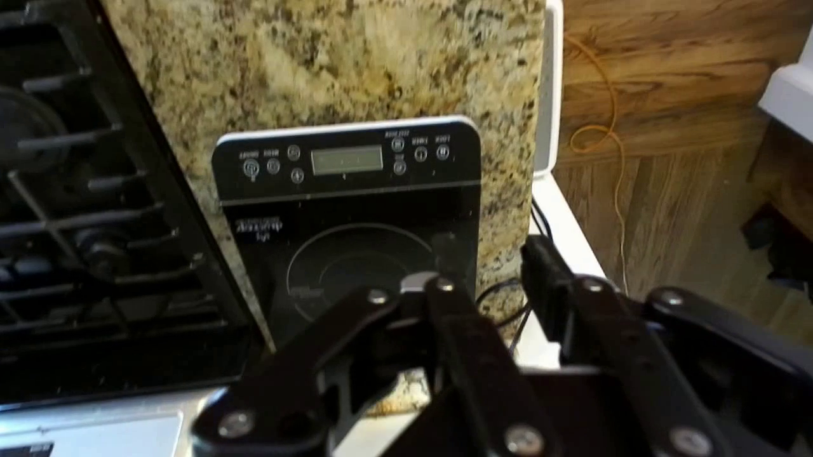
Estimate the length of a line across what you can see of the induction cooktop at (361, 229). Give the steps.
Actual size ≈ 28.6 cm
Edge pixels: (235, 240), (479, 220)
Size in the image = √((479 − 235)² + (240 − 220)²) = 245 px
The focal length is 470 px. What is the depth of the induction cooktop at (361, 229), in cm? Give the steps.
Depth = focal length × actual size / size in the image = 470 × 28.6 / 245 = 54.9 cm
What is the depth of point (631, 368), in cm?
8.8
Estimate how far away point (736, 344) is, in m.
0.103
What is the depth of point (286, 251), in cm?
56.0
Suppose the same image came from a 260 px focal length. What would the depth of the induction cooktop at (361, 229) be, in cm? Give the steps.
Depth = focal length × actual size / size in the image = 260 × 28.6 / 245 = 30.4 cm
